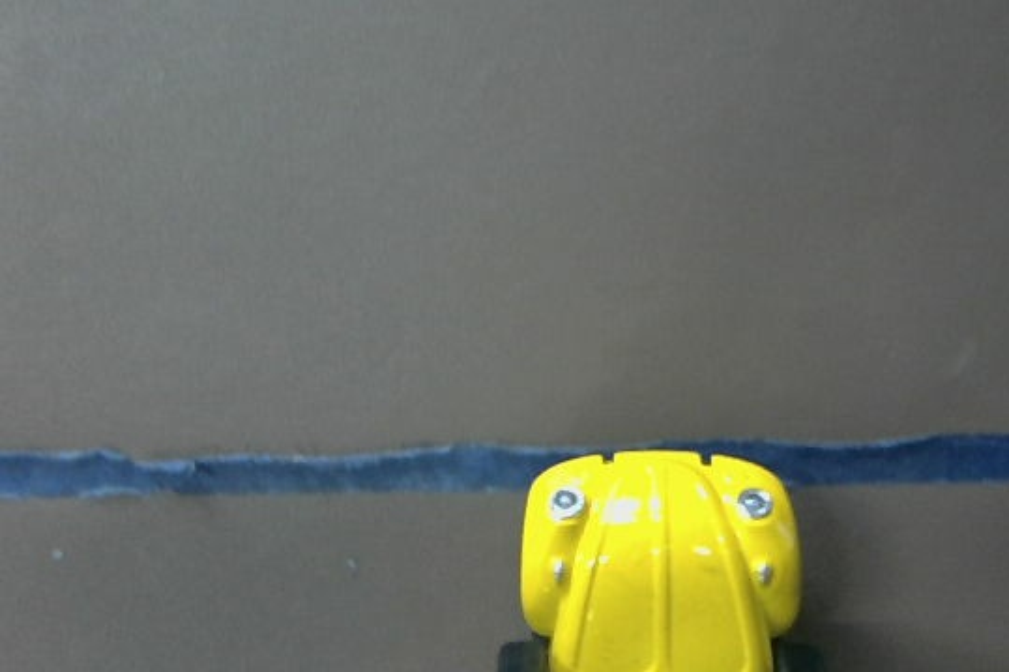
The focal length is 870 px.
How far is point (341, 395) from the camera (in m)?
0.171
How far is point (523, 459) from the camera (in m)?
0.171
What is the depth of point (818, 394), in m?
0.171
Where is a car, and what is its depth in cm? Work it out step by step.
Position in the image: (659, 555)
Endpoints: (521, 560), (800, 560)
Size in pixels = 800 - 521 = 279 px
Physical size ≈ 4.5 cm
Depth = focal length × physical size / size in pixels = 870 × 4.5 / 279 = 14.0 cm
